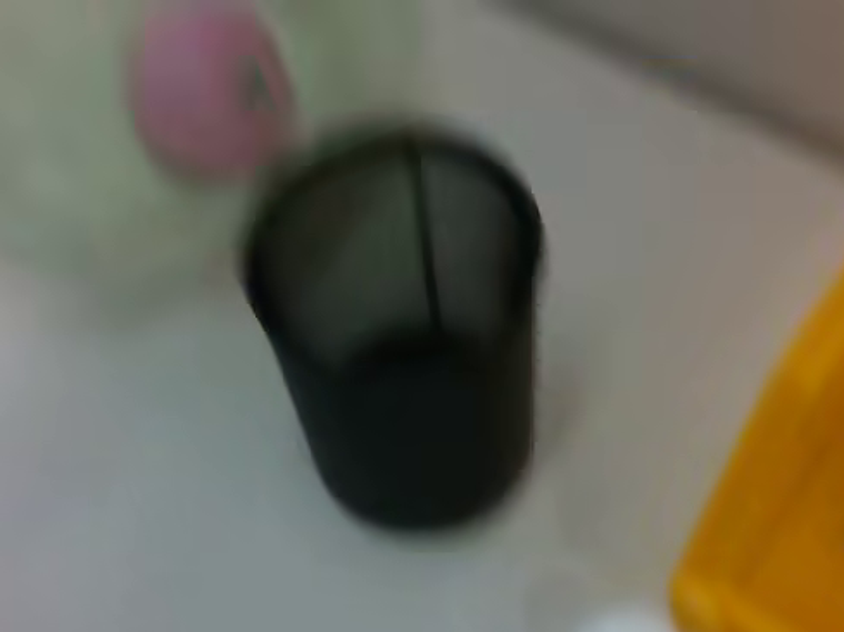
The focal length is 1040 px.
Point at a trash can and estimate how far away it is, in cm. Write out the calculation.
Pixel: (396, 249)
Edge pixels: (379, 524), (400, 128)
Size in the image = sqrt((400 - 379)^2 + (524 - 128)^2) = 397 px
Actual size: about 12.8 cm
Depth = focal length * actual size / size in the image = 1040 * 12.8 / 397 = 33.5 cm
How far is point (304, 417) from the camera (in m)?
0.319
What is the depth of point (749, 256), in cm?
39.8
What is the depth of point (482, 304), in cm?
35.7
